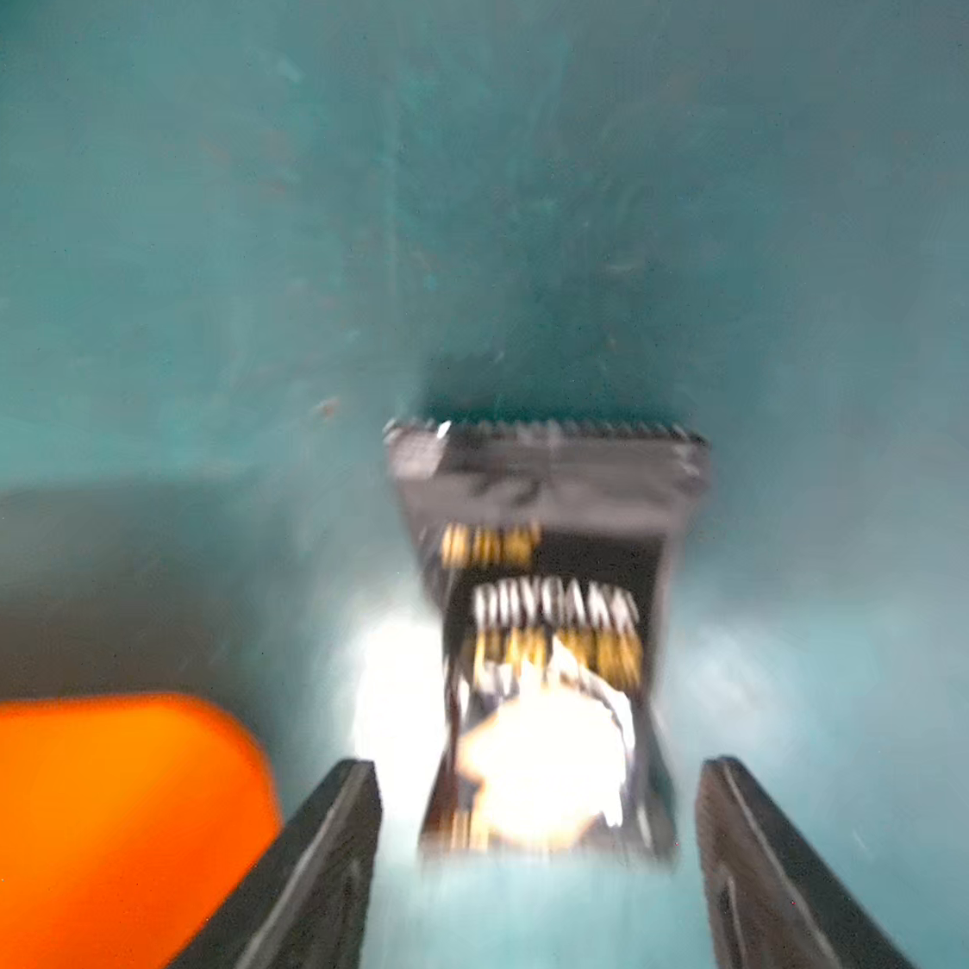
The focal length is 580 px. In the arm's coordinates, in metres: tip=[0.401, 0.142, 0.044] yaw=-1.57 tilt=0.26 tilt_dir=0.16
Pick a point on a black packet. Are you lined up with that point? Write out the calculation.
Black packet: at (548, 512)
Where the gripper would land: (545, 761)
Error right in the image ≈ 0.000 m
Error up in the image ≈ 0.044 m
Image right, in the arm's axes = (cos(yaw), sin(yaw)) = (cos(-1.57), sin(-1.57)) = (0.001, -1.000)
Image up, in the arm's axes = (-sin(yaw), cos(yaw)) = (1.000, 0.001)
Move = error right × image right + error up × image up = 0.000 × (0.001, -1.000) + 0.044 × (1.000, 0.001) = (0.044, 0.000) m
Target = tip + move = (0.401, 0.142) + (0.044, 0.000) = (0.445, 0.142) m
Distance to move = √(0.044² + 0.000²) = 0.044 m
Lined up (within 0.02 m)? 0.044 ≥ 0.02, so no
